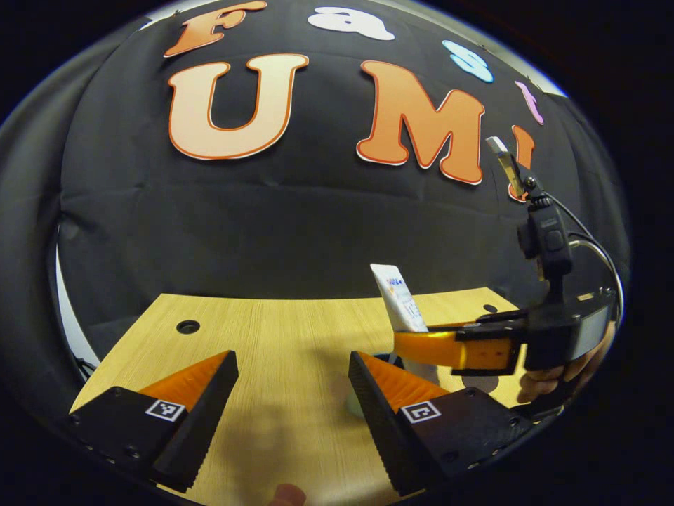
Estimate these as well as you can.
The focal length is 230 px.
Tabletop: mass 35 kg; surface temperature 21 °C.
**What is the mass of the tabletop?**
35 kg

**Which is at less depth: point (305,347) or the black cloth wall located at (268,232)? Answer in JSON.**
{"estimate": "point (305,347)"}

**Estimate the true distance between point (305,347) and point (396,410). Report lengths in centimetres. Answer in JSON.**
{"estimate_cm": 33.6}

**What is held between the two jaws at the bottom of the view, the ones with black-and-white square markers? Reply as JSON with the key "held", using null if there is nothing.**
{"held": null}

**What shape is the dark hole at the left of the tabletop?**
round

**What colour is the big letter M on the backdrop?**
The big letter M is orange.

